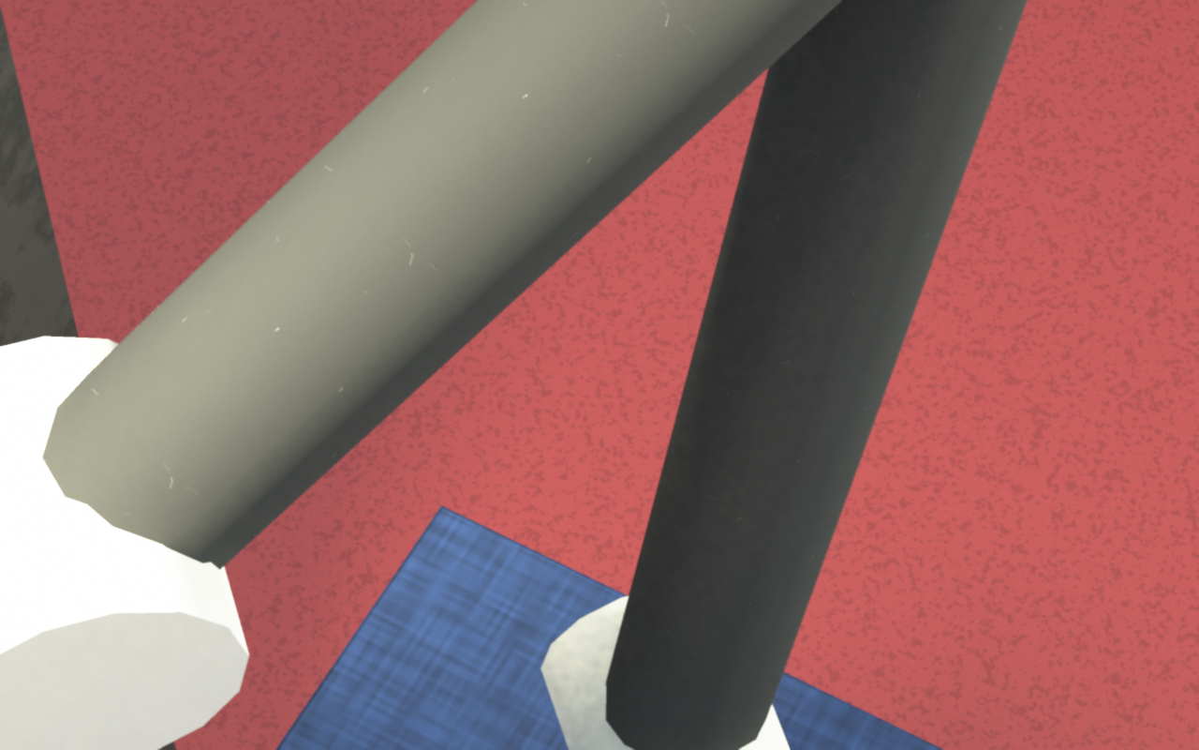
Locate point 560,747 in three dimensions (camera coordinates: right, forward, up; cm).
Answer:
(-1.6, 119.2, -15.4)

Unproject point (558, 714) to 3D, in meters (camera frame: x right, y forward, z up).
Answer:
(-0.015, 1.037, -0.122)

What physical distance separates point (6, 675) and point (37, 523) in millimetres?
36

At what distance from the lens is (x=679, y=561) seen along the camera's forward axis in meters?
0.902

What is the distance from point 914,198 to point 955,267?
1.729 m

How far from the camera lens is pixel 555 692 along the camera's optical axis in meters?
1.038

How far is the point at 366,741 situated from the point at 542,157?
581 millimetres

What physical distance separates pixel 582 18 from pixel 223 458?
136mm

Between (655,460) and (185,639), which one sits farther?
(655,460)

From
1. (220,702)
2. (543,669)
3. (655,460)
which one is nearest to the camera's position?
(220,702)

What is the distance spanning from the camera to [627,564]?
2.294 m

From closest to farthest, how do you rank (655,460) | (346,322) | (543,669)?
(346,322)
(543,669)
(655,460)

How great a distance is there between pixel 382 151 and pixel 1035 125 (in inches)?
76.51

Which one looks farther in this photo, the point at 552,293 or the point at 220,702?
the point at 552,293

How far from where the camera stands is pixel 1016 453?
235.8 centimetres

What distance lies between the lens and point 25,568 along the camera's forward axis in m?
0.677

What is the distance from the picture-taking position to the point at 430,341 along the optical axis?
26.61 inches

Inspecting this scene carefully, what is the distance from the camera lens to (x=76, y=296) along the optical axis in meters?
2.430

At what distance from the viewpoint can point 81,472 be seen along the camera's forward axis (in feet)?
2.254

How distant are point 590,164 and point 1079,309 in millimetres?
1829

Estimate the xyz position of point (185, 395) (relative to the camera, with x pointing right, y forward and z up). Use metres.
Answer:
(-0.097, 0.677, -0.005)

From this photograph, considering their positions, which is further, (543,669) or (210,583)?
(543,669)

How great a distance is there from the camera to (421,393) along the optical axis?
2381mm
